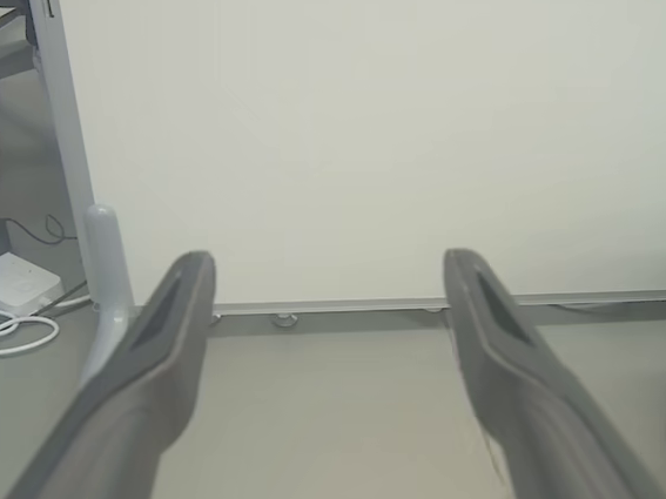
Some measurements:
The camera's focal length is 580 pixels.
Input: Estimate the camera's range to the point at (425, 289).
Output: 0.850 meters
Input: Report the depth value at the point at (512, 117).
Output: 0.708 meters
Input: Give me the depth of the point at (429, 22).
Output: 0.632 meters
Input: Work out how far the point at (107, 44) is from the camera's viewpoint.
Output: 0.612 meters
Input: Checking: how far is the point at (385, 83) from my camera right now?
Output: 0.667 meters
Input: Find the distance between the point at (298, 201) and the camera.
Output: 0.745 meters
Input: How far is the point at (407, 116) from me, looking through this camera?
Output: 0.694 meters
